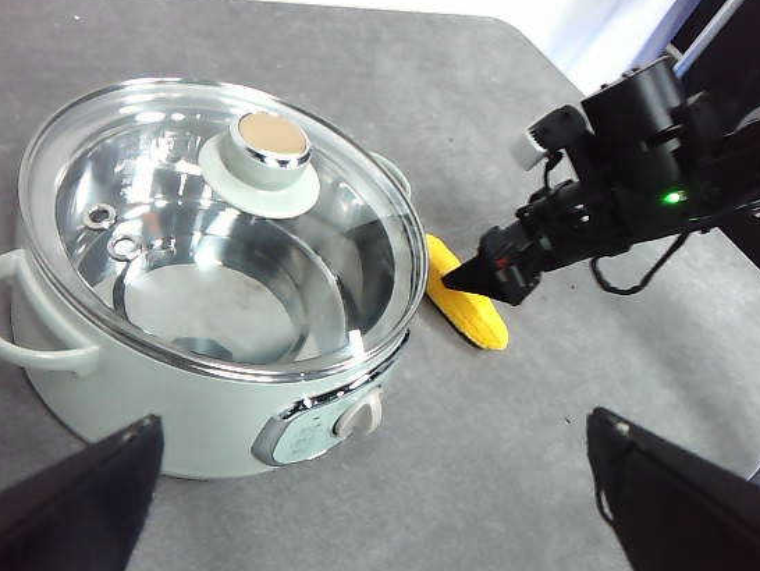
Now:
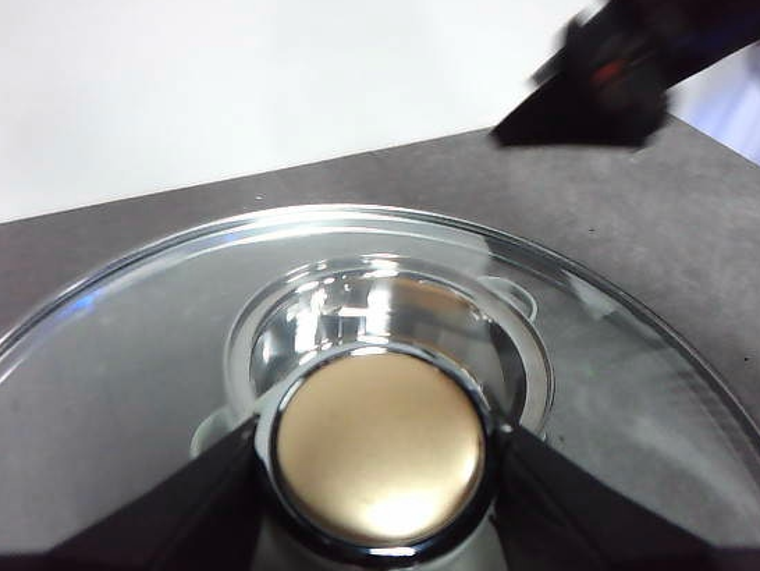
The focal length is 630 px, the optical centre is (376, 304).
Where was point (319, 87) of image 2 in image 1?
out of view
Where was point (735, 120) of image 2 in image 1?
[581, 68]
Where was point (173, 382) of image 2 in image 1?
out of view
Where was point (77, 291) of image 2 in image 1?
out of view
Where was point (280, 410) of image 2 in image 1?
moved
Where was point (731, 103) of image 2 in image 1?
[581, 50]
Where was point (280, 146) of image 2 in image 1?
out of view
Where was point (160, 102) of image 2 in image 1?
out of view
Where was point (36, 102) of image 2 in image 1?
out of view
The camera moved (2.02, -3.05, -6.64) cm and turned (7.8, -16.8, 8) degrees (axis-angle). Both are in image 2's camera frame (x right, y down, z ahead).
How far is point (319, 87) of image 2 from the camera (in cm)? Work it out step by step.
In image 1: out of view, so can't triangulate
Depth by eye ≈ 81.5 cm
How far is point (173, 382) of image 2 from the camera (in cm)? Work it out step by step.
In image 1: out of view, so can't triangulate
Depth by eye ≈ 59.5 cm
